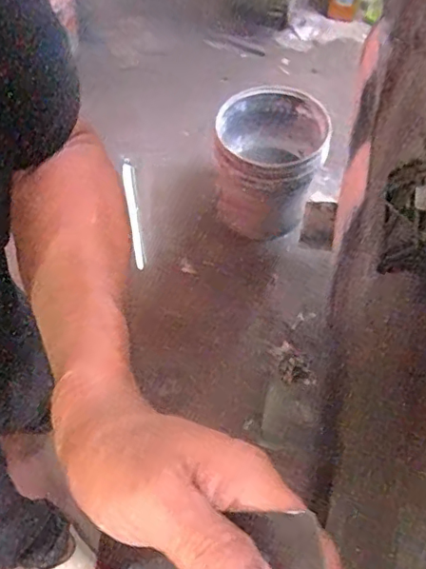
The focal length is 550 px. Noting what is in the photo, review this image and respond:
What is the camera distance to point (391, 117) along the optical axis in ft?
2.668

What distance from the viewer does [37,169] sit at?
1.149ft

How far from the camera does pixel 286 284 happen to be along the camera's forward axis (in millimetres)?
1537

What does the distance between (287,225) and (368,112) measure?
696 mm

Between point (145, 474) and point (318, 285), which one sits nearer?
point (145, 474)

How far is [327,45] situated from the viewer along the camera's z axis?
204.9 cm

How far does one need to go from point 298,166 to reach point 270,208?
147 millimetres

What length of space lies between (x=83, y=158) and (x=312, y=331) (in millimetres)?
1185

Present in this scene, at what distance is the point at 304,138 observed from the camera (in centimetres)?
155.3

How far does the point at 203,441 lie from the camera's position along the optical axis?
219 millimetres

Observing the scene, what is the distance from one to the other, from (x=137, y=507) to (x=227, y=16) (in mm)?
2089

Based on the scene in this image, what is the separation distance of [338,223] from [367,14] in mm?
1449

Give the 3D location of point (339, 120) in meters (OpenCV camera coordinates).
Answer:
(0.455, -0.585, 2.077)

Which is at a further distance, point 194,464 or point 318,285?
point 318,285

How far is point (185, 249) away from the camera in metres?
1.706

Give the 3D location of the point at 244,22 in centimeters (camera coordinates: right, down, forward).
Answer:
(10.6, -91.2, 202.1)

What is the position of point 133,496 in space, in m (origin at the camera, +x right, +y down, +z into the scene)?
(-0.030, 0.080, 0.198)

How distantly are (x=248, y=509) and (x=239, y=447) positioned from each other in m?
0.024

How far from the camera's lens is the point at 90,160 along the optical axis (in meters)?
0.358

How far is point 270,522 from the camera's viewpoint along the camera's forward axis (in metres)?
0.205
